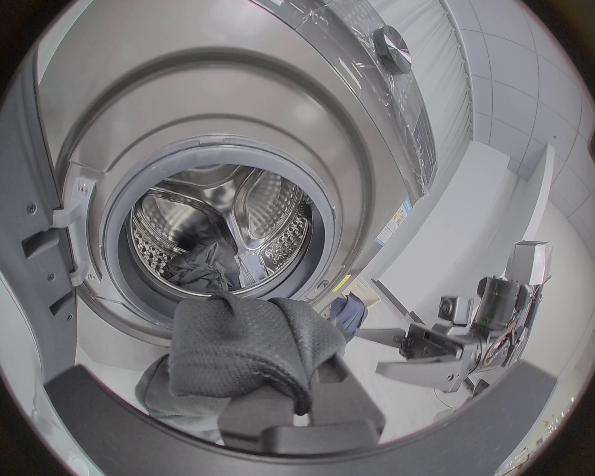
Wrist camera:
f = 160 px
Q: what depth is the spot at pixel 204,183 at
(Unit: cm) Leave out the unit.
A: 36.3
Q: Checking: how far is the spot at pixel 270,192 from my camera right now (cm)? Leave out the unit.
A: 47.2
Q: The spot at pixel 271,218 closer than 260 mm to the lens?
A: No
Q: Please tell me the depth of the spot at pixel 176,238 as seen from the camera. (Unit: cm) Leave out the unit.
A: 43.2
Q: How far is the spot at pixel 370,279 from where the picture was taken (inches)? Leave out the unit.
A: 94.9
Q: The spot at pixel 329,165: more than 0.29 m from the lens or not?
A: No
